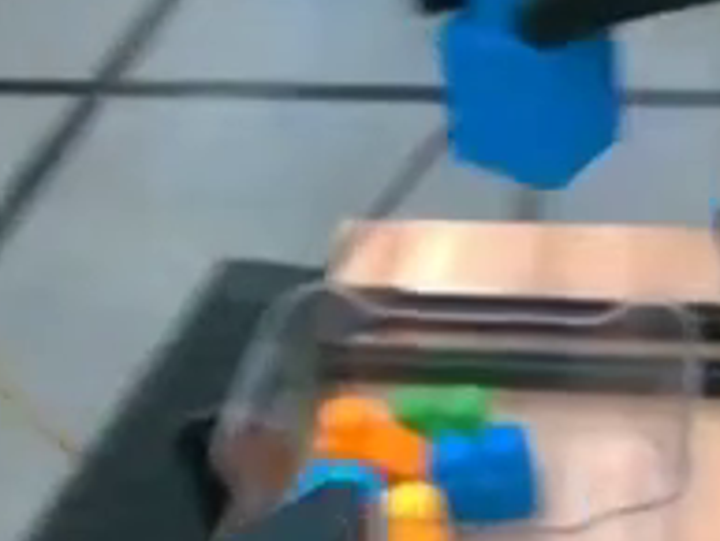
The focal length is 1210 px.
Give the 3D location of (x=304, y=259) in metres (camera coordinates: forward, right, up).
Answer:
(2.414, -0.100, 0.021)

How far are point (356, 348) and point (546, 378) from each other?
5.26 inches

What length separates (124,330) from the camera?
7.572 ft

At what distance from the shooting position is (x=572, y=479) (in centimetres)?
74.4

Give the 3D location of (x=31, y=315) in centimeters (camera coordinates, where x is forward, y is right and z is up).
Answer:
(238.9, -61.1, -8.7)

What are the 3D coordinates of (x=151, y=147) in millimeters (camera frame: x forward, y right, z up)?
(2807, -456, 274)

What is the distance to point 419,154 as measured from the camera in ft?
8.60

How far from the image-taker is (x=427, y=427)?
2.452 feet

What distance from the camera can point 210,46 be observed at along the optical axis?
315.8cm

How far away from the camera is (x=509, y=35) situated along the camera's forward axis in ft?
0.90

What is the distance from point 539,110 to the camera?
288 millimetres

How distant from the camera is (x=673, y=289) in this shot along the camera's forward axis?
863mm

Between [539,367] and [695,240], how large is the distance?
18.6cm

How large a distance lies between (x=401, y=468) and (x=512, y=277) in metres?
0.23

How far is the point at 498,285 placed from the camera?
35.31 inches
